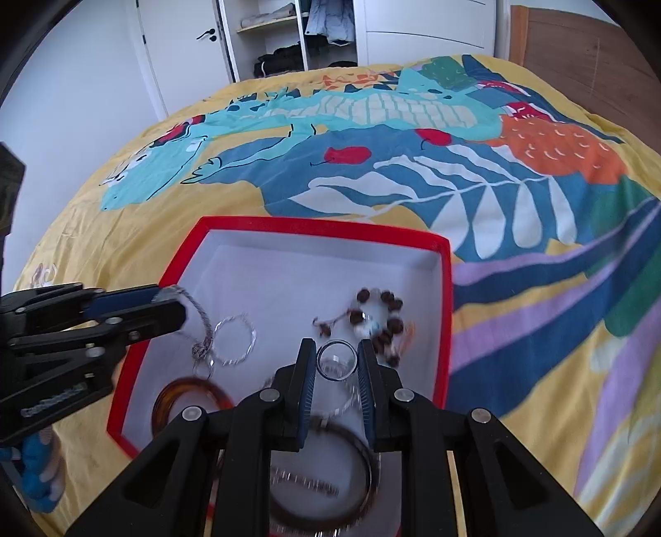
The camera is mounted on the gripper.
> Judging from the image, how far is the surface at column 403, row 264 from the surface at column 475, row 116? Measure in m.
It comes to 0.419 m.
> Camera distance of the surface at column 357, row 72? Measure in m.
0.671 m or so.
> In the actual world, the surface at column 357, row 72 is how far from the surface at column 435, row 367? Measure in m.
Estimated: 0.952 m.
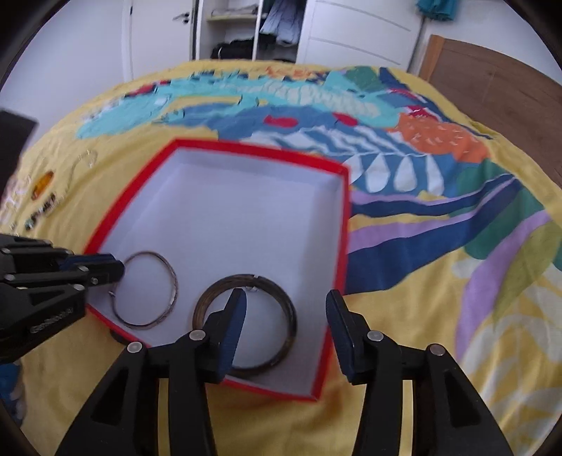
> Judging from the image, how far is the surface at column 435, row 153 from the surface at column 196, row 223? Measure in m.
It comes to 0.403 m.
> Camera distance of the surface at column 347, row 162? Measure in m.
0.277 m or so.
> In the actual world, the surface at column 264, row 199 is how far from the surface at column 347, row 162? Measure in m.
Estimated: 0.138 m.
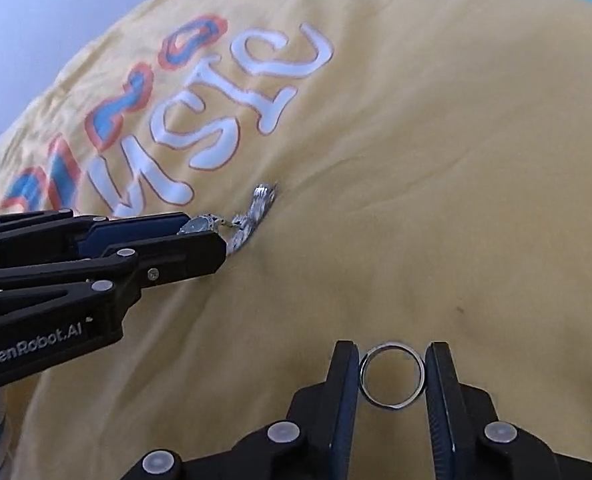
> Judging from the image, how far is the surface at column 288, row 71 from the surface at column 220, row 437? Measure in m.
It comes to 0.229 m.
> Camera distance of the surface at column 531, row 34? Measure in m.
0.207 m or so.
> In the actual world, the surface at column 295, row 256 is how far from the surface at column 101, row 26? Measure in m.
Estimated: 1.444 m.
